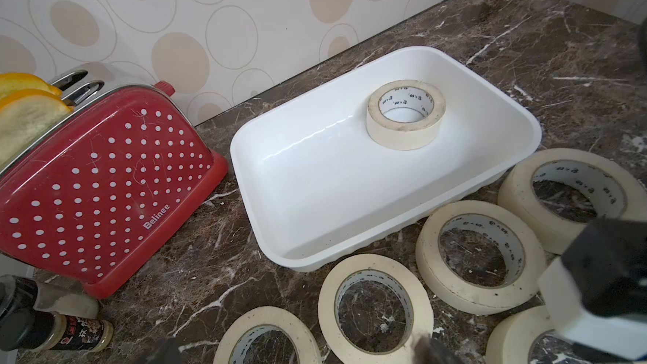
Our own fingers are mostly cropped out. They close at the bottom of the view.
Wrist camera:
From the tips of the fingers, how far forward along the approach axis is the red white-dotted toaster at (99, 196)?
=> 21.2 cm.
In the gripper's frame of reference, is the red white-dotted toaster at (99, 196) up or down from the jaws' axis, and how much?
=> 3.3 cm down.
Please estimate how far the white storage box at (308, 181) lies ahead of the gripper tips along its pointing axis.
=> 31.2 cm.
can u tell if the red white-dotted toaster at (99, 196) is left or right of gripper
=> Left.
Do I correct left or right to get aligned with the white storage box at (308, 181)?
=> Right.
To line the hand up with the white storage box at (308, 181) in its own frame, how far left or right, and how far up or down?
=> 1.9 cm right and 5.3 cm down.
